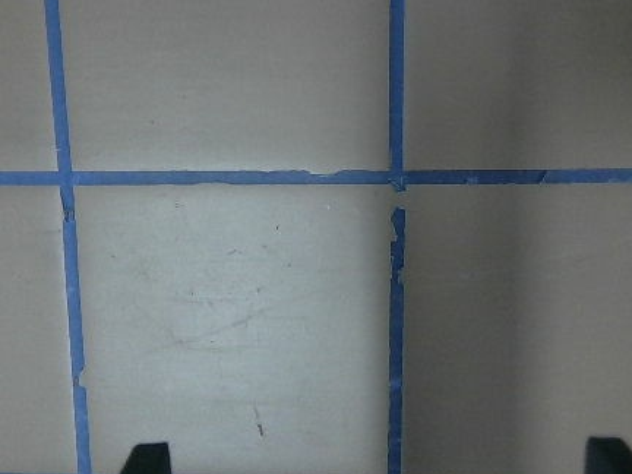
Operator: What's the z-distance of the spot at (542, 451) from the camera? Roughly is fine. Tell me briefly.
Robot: Estimated at 19 inches.
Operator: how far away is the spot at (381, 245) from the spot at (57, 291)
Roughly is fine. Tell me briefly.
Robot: Best guess: 9 inches.
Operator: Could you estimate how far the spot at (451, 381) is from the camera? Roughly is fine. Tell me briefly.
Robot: 18 inches, roughly.
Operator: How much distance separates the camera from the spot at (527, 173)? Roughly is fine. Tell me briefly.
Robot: The spot at (527, 173) sits about 17 inches away.
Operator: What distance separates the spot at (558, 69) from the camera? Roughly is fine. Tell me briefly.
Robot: Approximately 16 inches.
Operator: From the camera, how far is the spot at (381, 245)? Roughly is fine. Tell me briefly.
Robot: About 18 inches.
